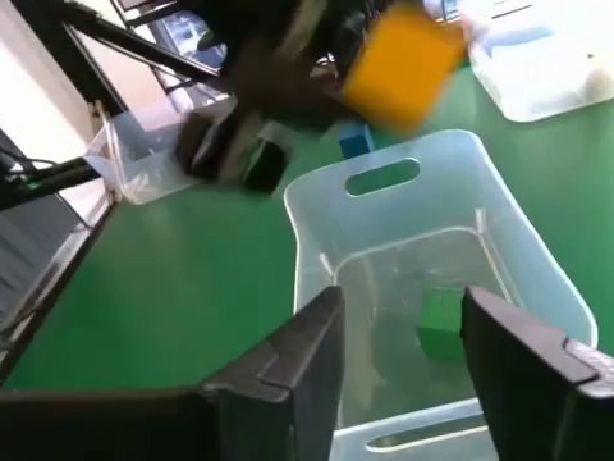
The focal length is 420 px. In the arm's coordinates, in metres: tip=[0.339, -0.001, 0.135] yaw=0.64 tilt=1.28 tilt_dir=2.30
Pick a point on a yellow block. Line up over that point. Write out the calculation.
Yellow block: pixel (407, 59)
Where the gripper would land: (448, 419)
Offset right in the image ≈ 0.013 m, ignoring height (the point only appears left of the landing spot because of the viewpoint)
Offset up in the image ≈ 0.068 m
Image right, in the arm's axes = (cos(yaw), sin(yaw)) = (cos(0.64), sin(0.64)) = (0.802, 0.597)
Image up, in the arm's axes = (-sin(yaw), cos(yaw)) = (-0.597, 0.802)
Move = offset right * image right + offset up * image up = 0.013 * (0.802, 0.597) + 0.068 * (-0.597, 0.802) = (-0.030, 0.062) m
New position = tip + move = (0.339, -0.001) + (-0.030, 0.062) = (0.309, 0.061) m
Distance to move = sqrt((-0.030)^2 + 0.062^2) = 0.069 m
Lined up already (within 0.02 m)? 0.069 >= 0.02, so no
